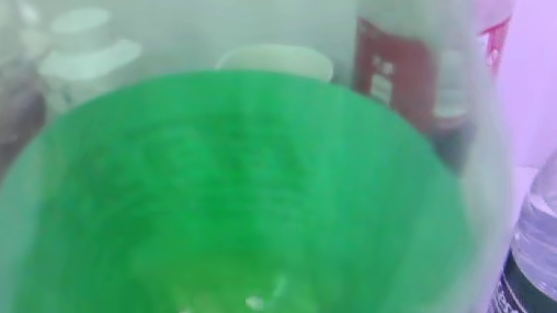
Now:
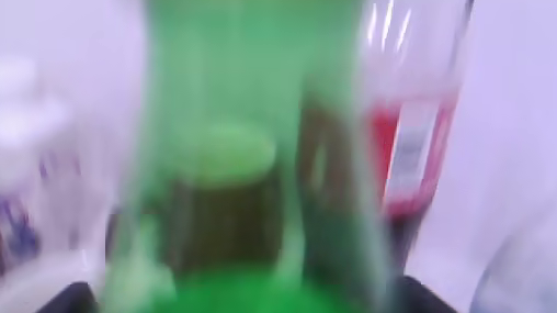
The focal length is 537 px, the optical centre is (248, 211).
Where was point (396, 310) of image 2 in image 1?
on the gripper
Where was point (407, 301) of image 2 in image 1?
on the gripper
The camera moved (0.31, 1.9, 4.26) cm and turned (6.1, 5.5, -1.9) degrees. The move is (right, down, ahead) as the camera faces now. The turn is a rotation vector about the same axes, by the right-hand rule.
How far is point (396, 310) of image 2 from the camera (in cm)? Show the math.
Match in image 1: it moves with the camera, so can't triangulate
Depth ≈ 11.0 cm
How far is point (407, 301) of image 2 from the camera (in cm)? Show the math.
Match in image 1: it moves with the camera, so can't triangulate
Depth ≈ 10.7 cm
